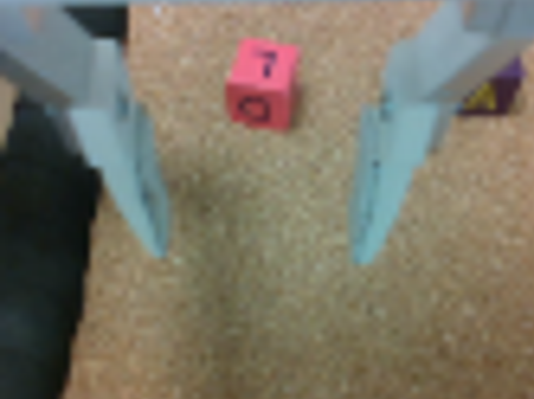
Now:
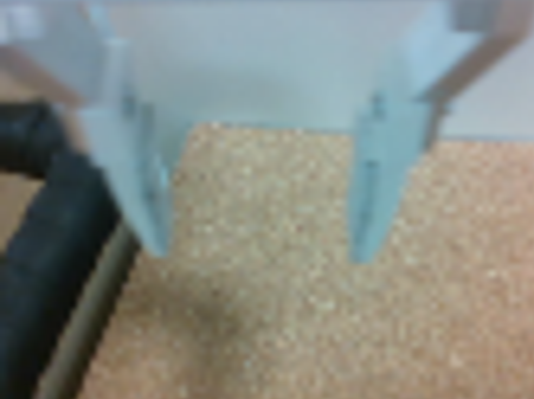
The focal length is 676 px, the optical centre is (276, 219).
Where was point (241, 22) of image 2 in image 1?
out of view
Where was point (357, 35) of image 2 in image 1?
out of view
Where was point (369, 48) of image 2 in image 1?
out of view
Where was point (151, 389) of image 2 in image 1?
out of view
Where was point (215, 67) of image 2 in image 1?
out of view
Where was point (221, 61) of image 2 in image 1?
out of view
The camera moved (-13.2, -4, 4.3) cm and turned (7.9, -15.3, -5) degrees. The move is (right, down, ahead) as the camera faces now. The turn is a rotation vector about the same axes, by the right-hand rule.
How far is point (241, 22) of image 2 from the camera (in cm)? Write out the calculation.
In image 1: out of view, so can't triangulate
Estimated depth ≈ 42.5 cm
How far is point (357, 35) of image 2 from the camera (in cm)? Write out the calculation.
In image 1: out of view, so can't triangulate
Estimated depth ≈ 41.8 cm
